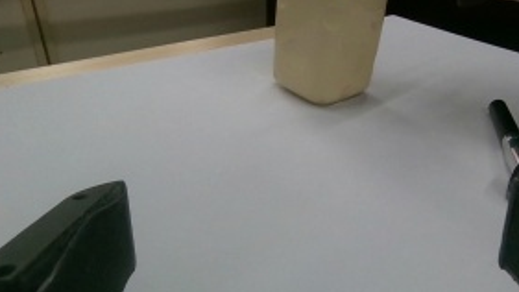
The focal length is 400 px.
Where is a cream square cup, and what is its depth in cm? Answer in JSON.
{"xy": [329, 12], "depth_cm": 33.0}
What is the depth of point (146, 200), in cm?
25.6
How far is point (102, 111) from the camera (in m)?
0.347
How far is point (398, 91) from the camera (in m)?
0.429
